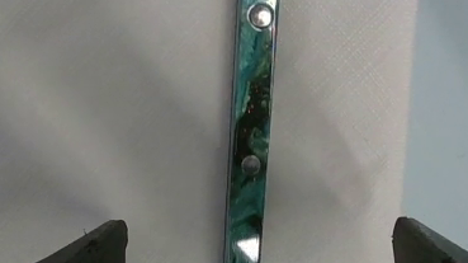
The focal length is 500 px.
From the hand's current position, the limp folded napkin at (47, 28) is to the left.
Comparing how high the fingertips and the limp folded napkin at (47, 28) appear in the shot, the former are lower.
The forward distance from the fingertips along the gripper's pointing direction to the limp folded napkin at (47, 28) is 3 centimetres.
